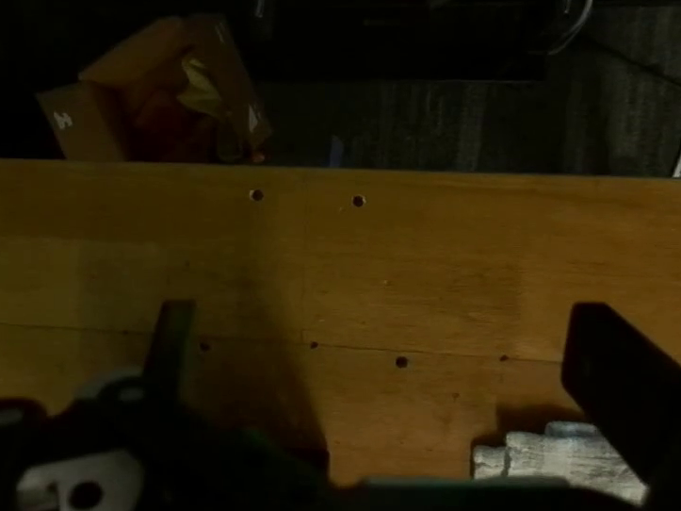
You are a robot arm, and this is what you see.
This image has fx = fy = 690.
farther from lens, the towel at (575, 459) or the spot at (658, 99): spot at (658, 99)
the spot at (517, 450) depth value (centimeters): 55.9
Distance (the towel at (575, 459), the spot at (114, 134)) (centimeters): 70.4
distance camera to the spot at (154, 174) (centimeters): 55.5
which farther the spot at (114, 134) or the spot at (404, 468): spot at (114, 134)
